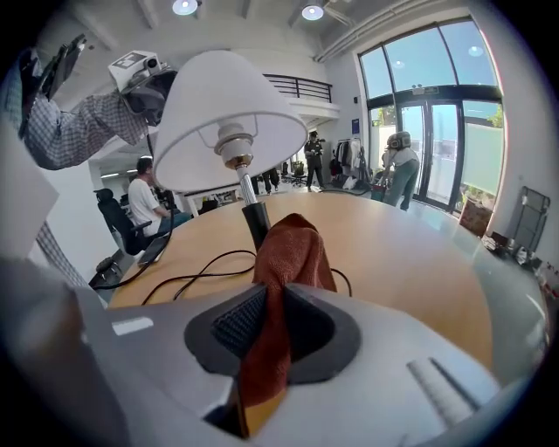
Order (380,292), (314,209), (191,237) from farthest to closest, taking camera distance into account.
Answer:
1. (314,209)
2. (191,237)
3. (380,292)

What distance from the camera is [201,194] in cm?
142.7

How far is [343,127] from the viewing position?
131.30 inches

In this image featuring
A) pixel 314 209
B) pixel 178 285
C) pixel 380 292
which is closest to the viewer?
pixel 380 292

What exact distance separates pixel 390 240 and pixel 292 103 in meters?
4.15

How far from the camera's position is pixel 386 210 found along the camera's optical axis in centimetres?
43.2

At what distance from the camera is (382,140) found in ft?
8.69

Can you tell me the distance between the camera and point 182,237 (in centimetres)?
41.2

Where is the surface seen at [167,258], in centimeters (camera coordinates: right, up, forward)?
(-31.1, -11.1, 30.5)

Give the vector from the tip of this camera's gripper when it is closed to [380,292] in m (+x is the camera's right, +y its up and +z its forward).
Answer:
(0.176, -0.065, 0.060)

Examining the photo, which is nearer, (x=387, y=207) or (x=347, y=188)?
(x=387, y=207)

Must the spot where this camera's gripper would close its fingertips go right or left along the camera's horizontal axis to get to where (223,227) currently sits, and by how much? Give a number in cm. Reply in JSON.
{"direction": "left", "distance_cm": 18.6}

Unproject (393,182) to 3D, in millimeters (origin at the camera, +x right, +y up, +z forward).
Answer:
(1714, 544, 1523)

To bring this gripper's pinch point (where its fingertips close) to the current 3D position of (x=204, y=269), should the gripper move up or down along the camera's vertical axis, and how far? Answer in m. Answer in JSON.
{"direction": "down", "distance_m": 0.057}

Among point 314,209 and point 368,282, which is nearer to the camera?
point 368,282

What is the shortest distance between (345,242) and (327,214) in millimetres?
178

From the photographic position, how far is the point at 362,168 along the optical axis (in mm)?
3085

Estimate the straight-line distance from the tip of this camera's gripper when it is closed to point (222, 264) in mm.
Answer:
209

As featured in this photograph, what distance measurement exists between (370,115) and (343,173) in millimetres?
1906

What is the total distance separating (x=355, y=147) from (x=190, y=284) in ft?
13.56

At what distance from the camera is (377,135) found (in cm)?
271.2

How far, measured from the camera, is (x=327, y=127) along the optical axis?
3.94 m

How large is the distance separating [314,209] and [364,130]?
13.170 feet

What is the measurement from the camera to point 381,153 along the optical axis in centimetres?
279.9

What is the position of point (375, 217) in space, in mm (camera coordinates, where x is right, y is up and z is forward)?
(341, 7, 395)

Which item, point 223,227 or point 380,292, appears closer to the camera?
point 380,292

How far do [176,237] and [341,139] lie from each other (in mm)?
4748
